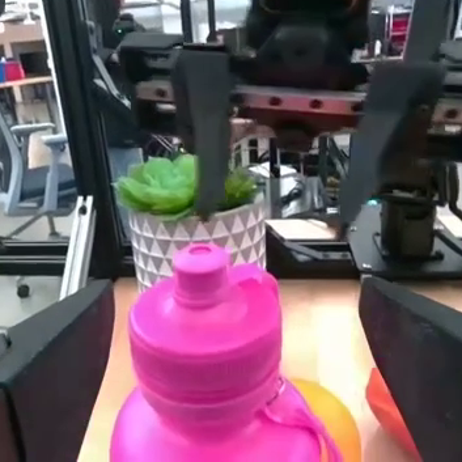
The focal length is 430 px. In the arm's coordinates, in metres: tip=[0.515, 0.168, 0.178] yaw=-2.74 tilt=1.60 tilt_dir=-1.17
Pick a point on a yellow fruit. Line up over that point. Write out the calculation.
Yellow fruit: pixel (327, 407)
Where the gripper would land: (246, 336)
Gap right in the picture ≈ 0.048 m
Gap up in the picture ≈ 0.095 m (measured parallel to the ground, though from here the point appears below the landing spot)
Picture right, in the arm's axes = (cos(yaw), sin(yaw)) = (cos(-2.74), sin(-2.74)) = (-0.920, -0.391)
Picture up, in the arm's axes = (-sin(yaw), cos(yaw)) = (0.391, -0.920)
Move = gap right × picture right + gap up × picture up = 0.048 × (-0.920, -0.391) + 0.095 × (0.391, -0.920) = (-0.007, -0.106) m
Target = tip + move = (0.515, 0.168) + (-0.007, -0.106) = (0.508, 0.062) m
Length of the move = √((-0.007)² + (-0.106)²) = 0.106 m
Lined up to begin with (within 0.02 m)? 0.106 ≥ 0.02, so no
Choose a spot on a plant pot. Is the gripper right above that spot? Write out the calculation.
Plant pot: pixel (234, 228)
Where the gripper would land: (246, 336)
Gap right in the picture ≈ 0.010 m (measured parallel to the ground, though from here the point appears left of the landing spot)
Gap up in the picture ≈ 0.243 m
Picture right, in the arm's axes = (cos(yaw), sin(yaw)) = (cos(-2.74), sin(-2.74)) = (-0.920, -0.391)
Picture up, in the arm's axes = (-sin(yaw), cos(yaw)) = (0.391, -0.920)
Move = gap right × picture right + gap up × picture up = 0.010 × (-0.920, -0.391) + 0.243 × (0.391, -0.920) = (0.086, -0.227) m
Target = tip + move = (0.515, 0.168) + (0.086, -0.227) = (0.601, -0.059) m
Length of the move = √(0.086² + (-0.227)²) = 0.243 m
Lined up (within 0.02 m)? 0.243 ≥ 0.02, so no
